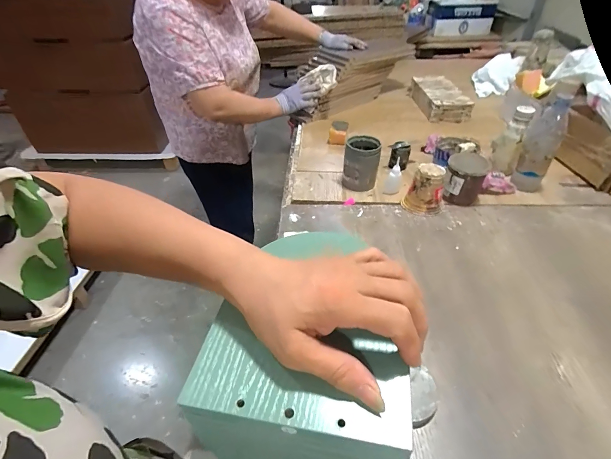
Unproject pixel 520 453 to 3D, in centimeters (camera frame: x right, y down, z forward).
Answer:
(25.7, 26.7, 38.5)

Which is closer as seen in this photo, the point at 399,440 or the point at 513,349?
the point at 399,440

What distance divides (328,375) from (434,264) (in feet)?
1.522

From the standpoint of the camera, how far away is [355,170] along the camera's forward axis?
2.511ft

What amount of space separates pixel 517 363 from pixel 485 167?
41.7 cm

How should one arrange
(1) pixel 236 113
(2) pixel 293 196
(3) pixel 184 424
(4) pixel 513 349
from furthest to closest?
(3) pixel 184 424, (1) pixel 236 113, (2) pixel 293 196, (4) pixel 513 349

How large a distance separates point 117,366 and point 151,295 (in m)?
0.351

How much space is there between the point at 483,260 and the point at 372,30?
61.69 inches

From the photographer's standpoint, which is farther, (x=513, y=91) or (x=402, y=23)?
(x=402, y=23)

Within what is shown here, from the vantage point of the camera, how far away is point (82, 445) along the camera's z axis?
19.4cm

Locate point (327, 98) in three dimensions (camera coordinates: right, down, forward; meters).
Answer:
(0.075, -0.456, 1.122)

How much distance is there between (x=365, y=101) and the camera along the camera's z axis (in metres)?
1.280

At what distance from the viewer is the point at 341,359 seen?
201mm

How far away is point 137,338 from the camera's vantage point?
1482 mm

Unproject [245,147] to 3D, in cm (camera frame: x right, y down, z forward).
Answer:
(-21.1, -28.5, 112.8)

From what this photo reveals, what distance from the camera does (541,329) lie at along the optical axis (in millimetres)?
499

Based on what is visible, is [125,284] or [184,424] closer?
[184,424]

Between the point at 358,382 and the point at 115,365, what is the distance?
155.4 cm

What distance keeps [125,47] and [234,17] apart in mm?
1451

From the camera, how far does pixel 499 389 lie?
438mm

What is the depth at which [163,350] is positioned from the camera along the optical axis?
1.433m

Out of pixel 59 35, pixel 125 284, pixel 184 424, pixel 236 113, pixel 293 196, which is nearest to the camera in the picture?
pixel 293 196

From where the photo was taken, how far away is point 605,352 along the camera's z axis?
0.474 meters
